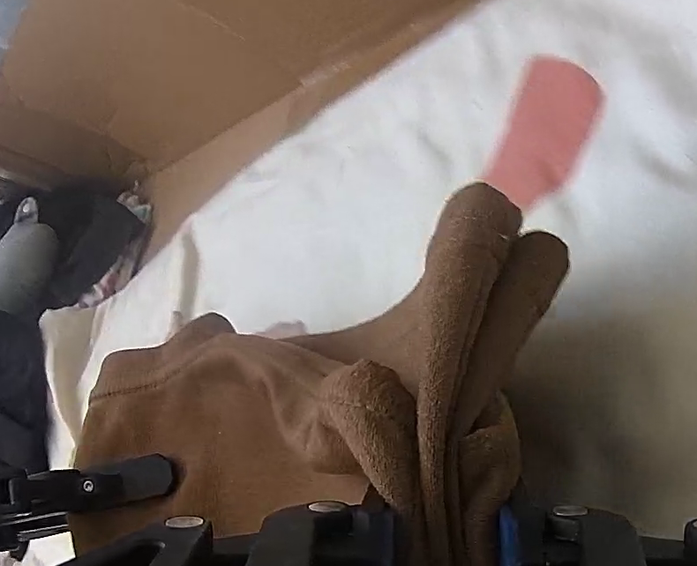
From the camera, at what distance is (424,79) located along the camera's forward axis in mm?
318

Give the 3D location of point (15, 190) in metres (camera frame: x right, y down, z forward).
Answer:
(-0.447, -0.125, 0.785)

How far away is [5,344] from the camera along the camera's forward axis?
0.603 metres

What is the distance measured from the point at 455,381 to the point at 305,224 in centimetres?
25.4

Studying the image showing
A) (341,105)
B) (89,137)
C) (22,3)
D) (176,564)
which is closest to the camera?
(176,564)

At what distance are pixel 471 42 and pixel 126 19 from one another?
30.4 cm

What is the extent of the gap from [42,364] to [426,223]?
1.567 ft

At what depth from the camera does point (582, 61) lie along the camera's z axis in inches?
9.04

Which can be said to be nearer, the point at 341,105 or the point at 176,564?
the point at 176,564

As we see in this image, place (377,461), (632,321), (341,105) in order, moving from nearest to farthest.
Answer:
(377,461), (632,321), (341,105)

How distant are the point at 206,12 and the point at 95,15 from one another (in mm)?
108

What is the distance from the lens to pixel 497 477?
11.1 centimetres

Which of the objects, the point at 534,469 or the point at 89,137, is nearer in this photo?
the point at 534,469

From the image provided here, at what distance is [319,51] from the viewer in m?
0.444

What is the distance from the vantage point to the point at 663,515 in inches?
5.85

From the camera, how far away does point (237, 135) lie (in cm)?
56.3

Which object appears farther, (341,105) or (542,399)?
(341,105)

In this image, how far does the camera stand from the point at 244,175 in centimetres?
45.5

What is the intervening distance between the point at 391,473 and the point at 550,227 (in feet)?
0.450

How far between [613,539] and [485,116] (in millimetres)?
219

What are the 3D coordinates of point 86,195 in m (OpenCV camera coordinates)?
(-0.320, -0.108, 0.744)

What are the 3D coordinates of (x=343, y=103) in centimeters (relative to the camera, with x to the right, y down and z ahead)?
(-0.5, -10.7, 38.2)

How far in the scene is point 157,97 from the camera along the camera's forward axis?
1.889 feet
